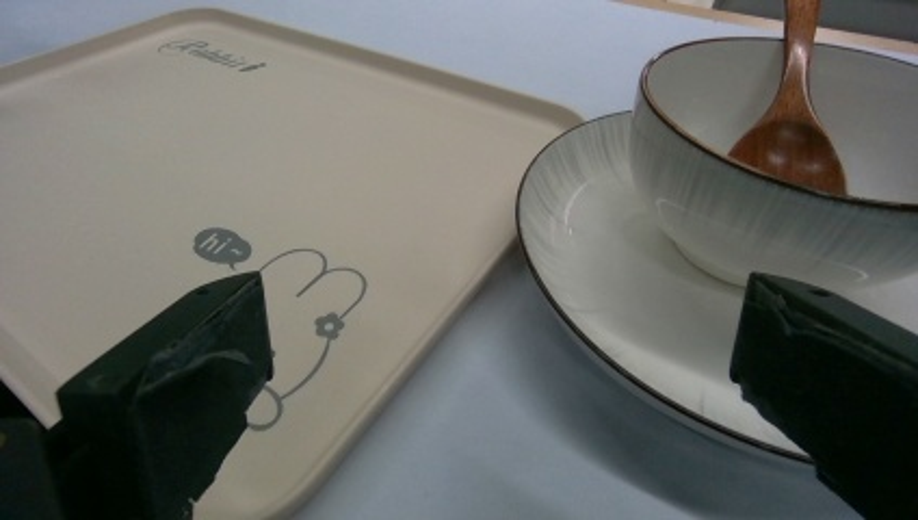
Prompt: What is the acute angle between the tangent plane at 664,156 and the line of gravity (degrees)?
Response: 7

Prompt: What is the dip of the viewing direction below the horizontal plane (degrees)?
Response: 46

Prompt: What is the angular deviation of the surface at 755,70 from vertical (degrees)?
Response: 33

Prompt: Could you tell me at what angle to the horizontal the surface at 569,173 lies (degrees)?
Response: 48

